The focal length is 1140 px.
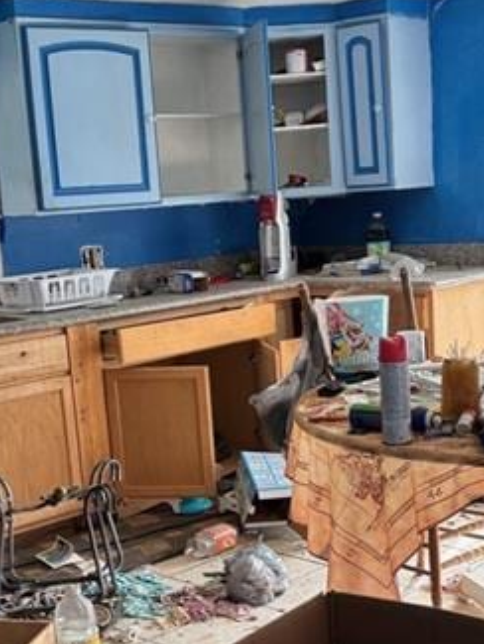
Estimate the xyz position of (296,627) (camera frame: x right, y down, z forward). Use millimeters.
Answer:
(124, 694, 2551)

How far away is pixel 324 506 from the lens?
9.06 feet

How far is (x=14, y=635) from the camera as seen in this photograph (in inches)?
123

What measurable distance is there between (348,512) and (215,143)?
11.2ft

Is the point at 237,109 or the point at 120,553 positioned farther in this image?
the point at 237,109

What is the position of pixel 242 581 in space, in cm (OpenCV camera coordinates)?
(0, 86, 371)

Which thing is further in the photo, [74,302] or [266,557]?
[74,302]

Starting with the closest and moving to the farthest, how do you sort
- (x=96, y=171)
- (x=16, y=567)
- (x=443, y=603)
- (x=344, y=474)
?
1. (x=344, y=474)
2. (x=443, y=603)
3. (x=16, y=567)
4. (x=96, y=171)

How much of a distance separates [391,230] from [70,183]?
1.80 meters

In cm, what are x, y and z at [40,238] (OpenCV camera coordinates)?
(-88, -36, 510)

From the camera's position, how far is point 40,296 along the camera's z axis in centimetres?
458

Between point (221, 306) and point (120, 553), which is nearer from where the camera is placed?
point (120, 553)

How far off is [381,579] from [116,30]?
308cm

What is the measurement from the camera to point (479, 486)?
2.35 metres

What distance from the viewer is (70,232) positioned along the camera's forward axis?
205 inches

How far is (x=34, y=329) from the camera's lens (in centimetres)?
432

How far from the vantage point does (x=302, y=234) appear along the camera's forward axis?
242 inches

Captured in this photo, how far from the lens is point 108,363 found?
454 centimetres

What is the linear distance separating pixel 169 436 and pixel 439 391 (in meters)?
1.91

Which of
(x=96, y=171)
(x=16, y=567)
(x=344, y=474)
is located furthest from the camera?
(x=96, y=171)

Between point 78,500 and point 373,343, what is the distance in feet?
5.14

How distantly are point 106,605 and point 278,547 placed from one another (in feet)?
2.53

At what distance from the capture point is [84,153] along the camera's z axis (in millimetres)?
4860
